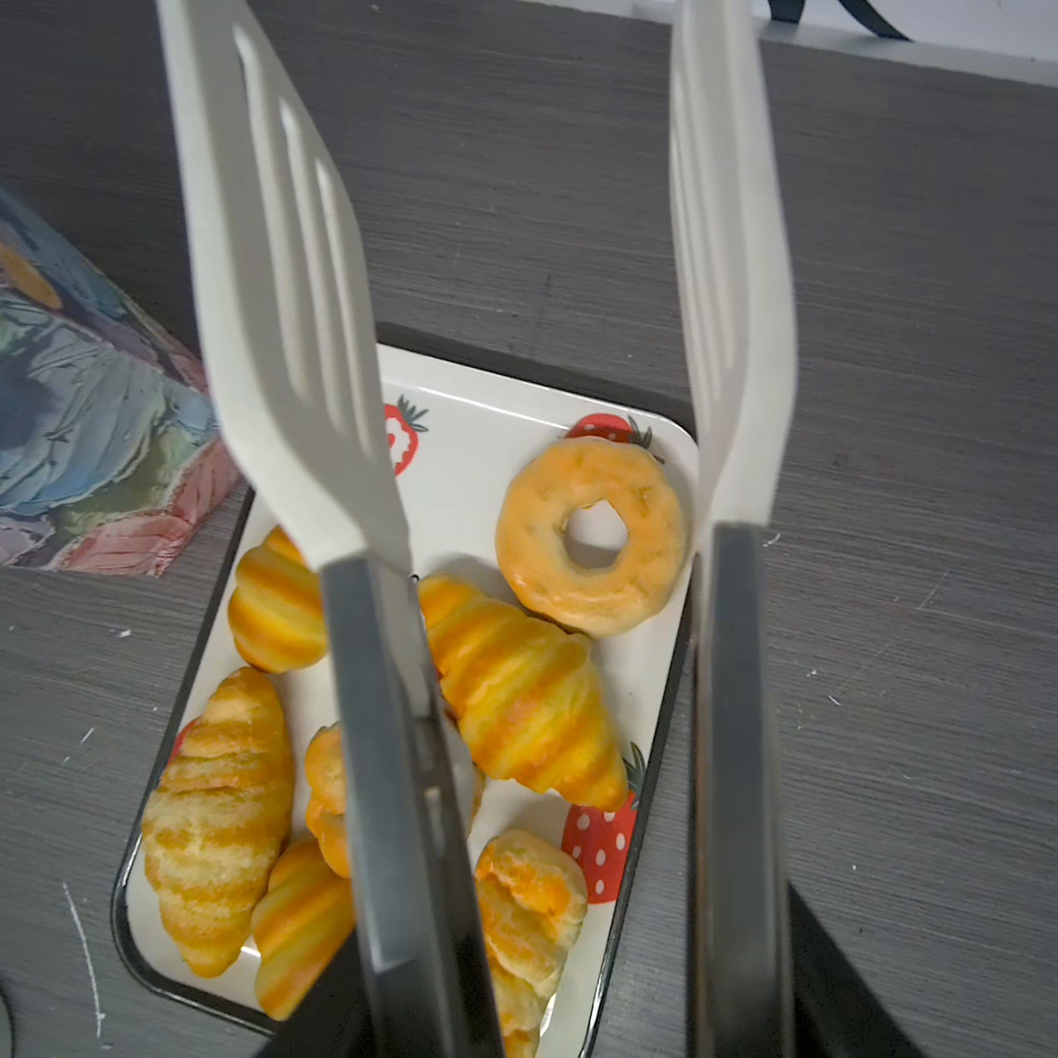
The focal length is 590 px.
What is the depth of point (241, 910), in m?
0.300
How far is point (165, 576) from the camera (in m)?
0.361
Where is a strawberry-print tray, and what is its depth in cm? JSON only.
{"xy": [471, 420], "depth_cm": 36.1}
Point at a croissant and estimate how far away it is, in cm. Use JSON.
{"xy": [218, 809], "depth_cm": 29.1}
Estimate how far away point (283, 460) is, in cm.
7.0
